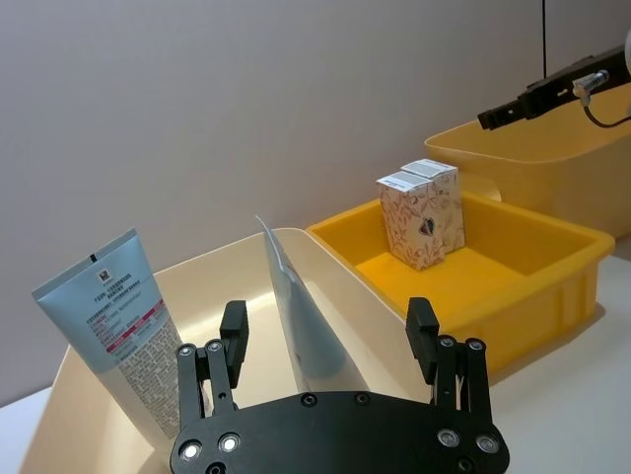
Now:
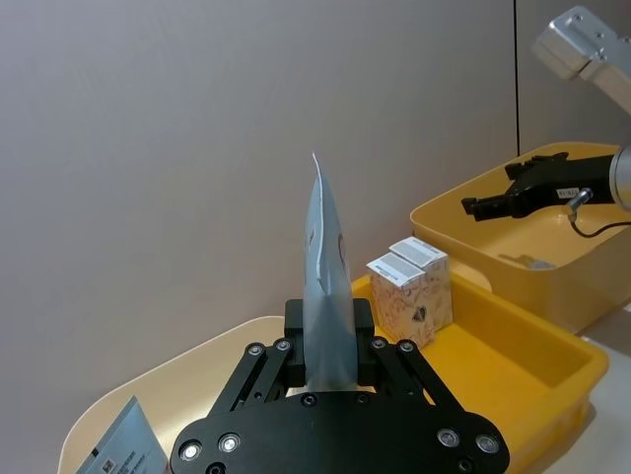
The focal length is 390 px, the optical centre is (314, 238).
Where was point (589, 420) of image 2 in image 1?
[596, 318]
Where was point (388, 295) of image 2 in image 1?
[396, 207]
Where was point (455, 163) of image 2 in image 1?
[475, 94]
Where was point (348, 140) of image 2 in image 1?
[362, 58]
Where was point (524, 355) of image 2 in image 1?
[531, 262]
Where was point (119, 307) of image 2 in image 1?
[139, 201]
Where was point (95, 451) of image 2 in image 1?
[93, 257]
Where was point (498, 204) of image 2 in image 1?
[513, 109]
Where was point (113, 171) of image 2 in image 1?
[138, 65]
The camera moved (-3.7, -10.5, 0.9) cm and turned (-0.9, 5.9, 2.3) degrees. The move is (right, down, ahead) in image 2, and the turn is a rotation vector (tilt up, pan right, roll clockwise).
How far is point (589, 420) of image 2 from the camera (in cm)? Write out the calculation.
In image 1: (596, 318)
Lens distortion: small
With the camera's turn undone = (596, 318) rotated by (0.9, -5.9, -2.3) degrees = (541, 297)
Shift in y = 297 - 420 = -123 px
Pixels from centre = 297 - 238 = 59 px
Depth = (focal length · move down - pixels from centre · move ahead) / shift = (390 · (-10.5) - 59 · 0.9) / (-123) = (-4095 - 53.1) / (-123) = -4148.1 / (-123) = 33.7 cm
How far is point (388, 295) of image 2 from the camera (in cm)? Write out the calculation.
In image 1: (396, 207)
Lens distortion: small
With the camera's turn undone = (396, 207) rotated by (0.9, -5.9, -2.3) degrees = (354, 199)
Shift in y = 199 - 295 = -96 px
Pixels from centre = 199 - 238 = -39 px
Depth = (focal length · move down - pixels from centre · move ahead) / shift = (390 · (-10.5) - (-39) · 0.9) / (-96) = (-4095 - (-35.1)) / (-96) = -4059.9 / (-96) = 42.3 cm
